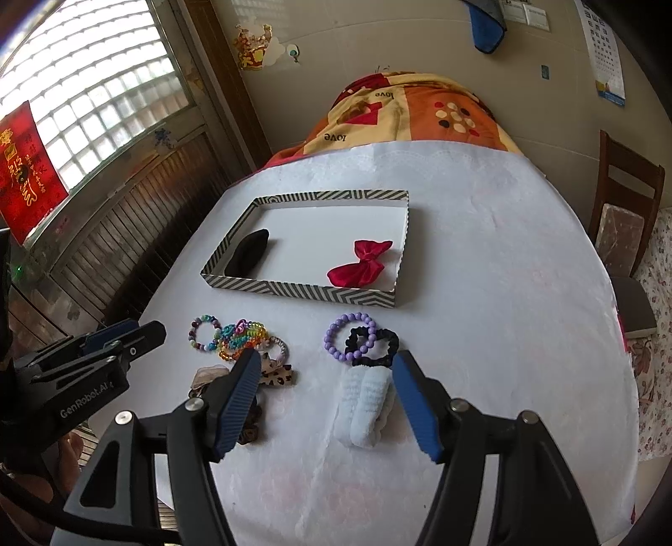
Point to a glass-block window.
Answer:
(84,97)

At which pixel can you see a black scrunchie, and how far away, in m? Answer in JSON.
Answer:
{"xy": [380, 346], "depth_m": 0.293}

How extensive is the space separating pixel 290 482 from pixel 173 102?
2.981ft

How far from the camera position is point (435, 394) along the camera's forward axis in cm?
8.1

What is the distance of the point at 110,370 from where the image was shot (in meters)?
0.089

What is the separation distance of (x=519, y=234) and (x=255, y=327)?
1.471ft

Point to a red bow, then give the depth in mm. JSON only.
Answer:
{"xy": [364, 263], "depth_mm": 352}

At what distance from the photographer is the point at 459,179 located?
422 mm

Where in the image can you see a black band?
(248, 251)

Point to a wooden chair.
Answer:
[626,209]

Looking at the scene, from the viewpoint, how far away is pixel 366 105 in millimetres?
588

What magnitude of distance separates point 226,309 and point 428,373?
31.2 centimetres

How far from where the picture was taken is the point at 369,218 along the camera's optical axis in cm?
44.8

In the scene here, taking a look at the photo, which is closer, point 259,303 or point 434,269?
point 434,269

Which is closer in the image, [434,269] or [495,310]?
[495,310]

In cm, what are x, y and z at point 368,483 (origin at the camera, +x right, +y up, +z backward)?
(4.4, -19.6, -19.9)

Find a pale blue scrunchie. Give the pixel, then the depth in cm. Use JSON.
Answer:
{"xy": [365, 403], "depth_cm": 22.3}

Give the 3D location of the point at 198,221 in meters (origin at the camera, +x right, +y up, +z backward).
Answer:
(-0.389, 0.204, -0.712)

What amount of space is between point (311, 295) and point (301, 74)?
0.773m

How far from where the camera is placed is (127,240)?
1.608ft

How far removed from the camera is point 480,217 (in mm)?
384

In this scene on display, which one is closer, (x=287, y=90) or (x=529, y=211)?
(x=529, y=211)

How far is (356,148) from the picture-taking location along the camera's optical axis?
0.517 meters
